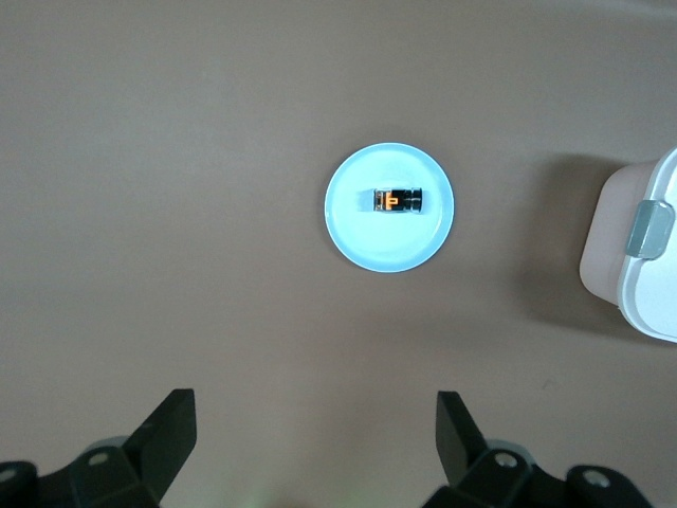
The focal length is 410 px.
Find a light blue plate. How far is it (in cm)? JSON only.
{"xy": [386, 242], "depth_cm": 61.3}
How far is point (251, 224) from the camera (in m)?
0.617
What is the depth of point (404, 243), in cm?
61.3
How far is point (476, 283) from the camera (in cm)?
62.7
